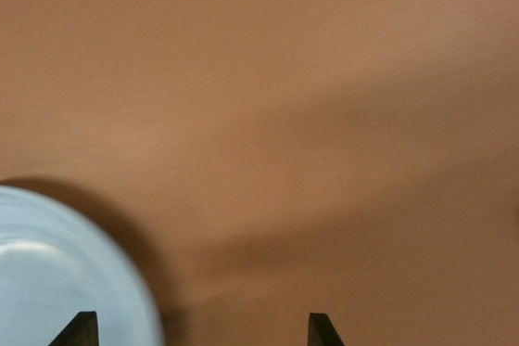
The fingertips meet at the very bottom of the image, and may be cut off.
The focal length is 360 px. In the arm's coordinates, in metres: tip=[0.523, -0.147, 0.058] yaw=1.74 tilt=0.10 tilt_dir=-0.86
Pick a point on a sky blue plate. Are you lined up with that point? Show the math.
Sky blue plate: pixel (17, 262)
Going straight down, the gripper lands at: (217, 281)
Gap right in the picture ≈ -0.132 m
Gap up in the picture ≈ 0.012 m
Picture right, in the arm's axes = (cos(yaw), sin(yaw)) = (cos(1.74), sin(1.74)) = (-0.168, 0.986)
Picture up, in the arm's axes = (-sin(yaw), cos(yaw)) = (-0.986, -0.168)
Move = gap right × picture right + gap up × picture up = -0.132 × (-0.168, 0.986) + 0.012 × (-0.986, -0.168) = (0.010, -0.132) m
Goal = tip + move = (0.523, -0.147) + (0.010, -0.132) = (0.533, -0.279) m
Distance to move = √(0.010² + (-0.132)²) = 0.132 m
Lined up (within 0.02 m)? 0.132 ≥ 0.02, so no
